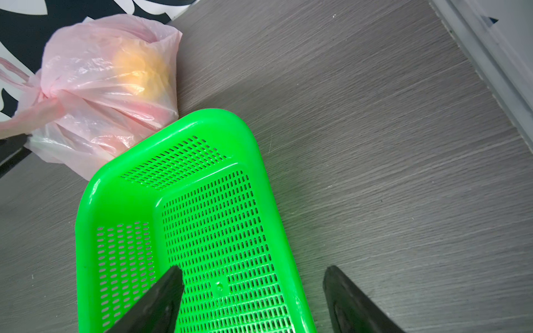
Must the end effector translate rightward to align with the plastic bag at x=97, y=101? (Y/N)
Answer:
N.
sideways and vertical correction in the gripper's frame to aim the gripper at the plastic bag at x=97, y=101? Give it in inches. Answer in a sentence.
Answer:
The gripper should go 8.9 in to the left and 2.0 in up.
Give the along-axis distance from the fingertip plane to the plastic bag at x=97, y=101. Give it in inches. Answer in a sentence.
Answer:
The approach depth from the fingertips to the plastic bag at x=97, y=101 is about 8.1 in.
